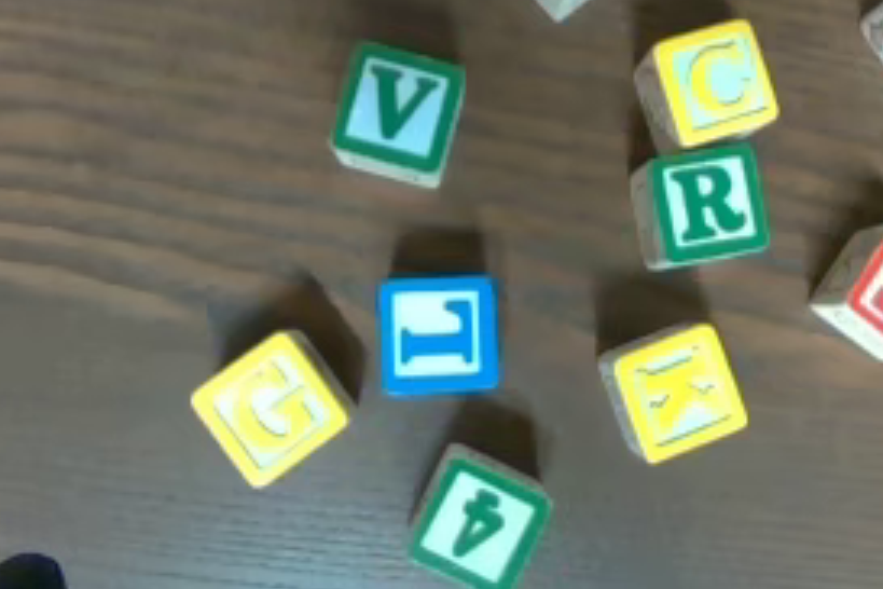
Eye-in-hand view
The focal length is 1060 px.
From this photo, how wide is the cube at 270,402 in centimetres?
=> About 3 cm.
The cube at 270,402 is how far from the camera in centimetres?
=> About 27 cm.
